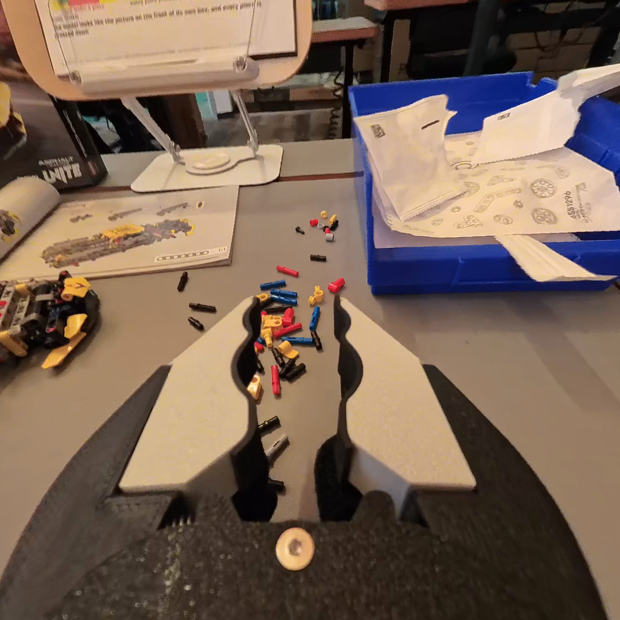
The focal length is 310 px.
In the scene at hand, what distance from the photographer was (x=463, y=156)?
0.34 metres

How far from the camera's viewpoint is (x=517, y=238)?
0.780ft

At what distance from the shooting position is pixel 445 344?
0.23m

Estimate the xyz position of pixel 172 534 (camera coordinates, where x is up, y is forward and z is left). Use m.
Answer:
(-0.037, 0.048, 0.023)

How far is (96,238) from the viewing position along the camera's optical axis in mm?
371

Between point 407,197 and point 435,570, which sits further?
point 407,197

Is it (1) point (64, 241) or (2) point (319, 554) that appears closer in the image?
(2) point (319, 554)

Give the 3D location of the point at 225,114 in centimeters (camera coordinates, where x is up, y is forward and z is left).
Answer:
(208.1, 353.1, 92.6)

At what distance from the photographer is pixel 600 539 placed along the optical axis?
14.1cm

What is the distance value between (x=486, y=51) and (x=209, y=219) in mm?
494

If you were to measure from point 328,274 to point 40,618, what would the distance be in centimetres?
27.7

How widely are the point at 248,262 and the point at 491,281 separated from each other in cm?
21.6

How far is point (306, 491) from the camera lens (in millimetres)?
161

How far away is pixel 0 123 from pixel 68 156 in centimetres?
7.7

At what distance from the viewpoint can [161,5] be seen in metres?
0.36

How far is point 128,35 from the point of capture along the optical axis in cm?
36.5

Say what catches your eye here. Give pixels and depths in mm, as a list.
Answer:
- half-built car model (9,323): 242 mm
